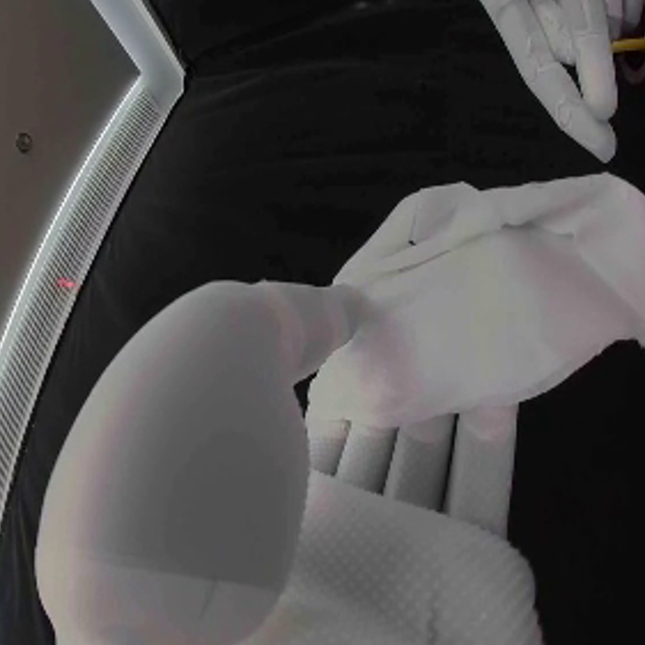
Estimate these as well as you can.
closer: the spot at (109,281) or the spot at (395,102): The spot at (395,102).
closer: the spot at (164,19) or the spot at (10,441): The spot at (10,441).
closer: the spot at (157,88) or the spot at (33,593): The spot at (33,593).
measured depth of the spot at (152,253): 0.907 metres.
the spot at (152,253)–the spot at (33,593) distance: 1.062 metres.
